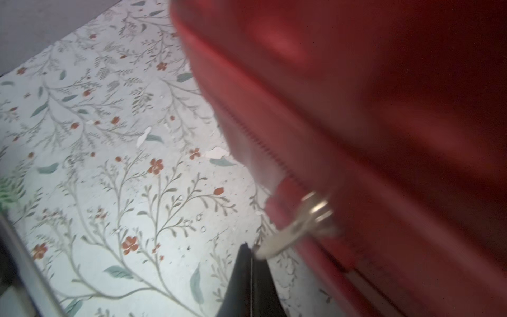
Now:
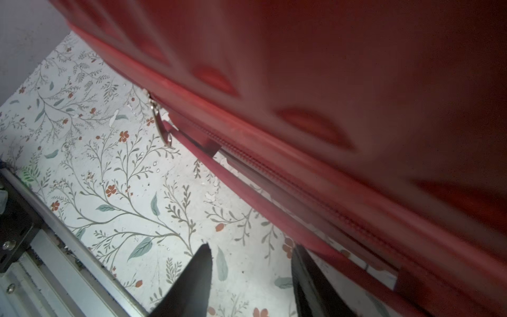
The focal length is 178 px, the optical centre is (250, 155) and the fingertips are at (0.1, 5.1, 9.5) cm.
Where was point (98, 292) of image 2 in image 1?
out of view
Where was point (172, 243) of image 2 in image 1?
out of view
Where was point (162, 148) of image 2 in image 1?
[211, 196]
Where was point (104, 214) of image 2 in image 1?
[115, 282]
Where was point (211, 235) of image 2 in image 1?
out of view
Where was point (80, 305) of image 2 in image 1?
out of view
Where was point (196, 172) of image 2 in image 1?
[259, 244]
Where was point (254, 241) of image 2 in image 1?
out of view
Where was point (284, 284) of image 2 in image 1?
out of view
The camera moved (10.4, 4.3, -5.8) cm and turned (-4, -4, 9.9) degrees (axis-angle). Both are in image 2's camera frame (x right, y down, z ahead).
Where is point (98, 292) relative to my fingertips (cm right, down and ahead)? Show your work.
Same point in image 1: out of view, so can't triangulate
Estimated depth ~ 20.6 cm
Right of the camera ~ -17.7 cm
Down from the camera ~ 14.9 cm
From the fingertips = (right, down, depth) - fingertips = (-17.7, 14.9, 20.6) - (0.1, 5.1, 9.5) = (-17.8, 9.8, 11.1) cm
Between the fingers? no
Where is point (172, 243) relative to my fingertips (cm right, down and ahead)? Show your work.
Same point in image 1: out of view, so can't triangulate
Estimated depth ~ 20.5 cm
Right of the camera ~ -9.0 cm
Down from the camera ~ 9.5 cm
From the fingertips = (right, down, depth) - fingertips = (-9.0, 9.5, 20.5) - (0.1, 5.1, 9.5) = (-9.1, 4.4, 11.0) cm
Between the fingers? no
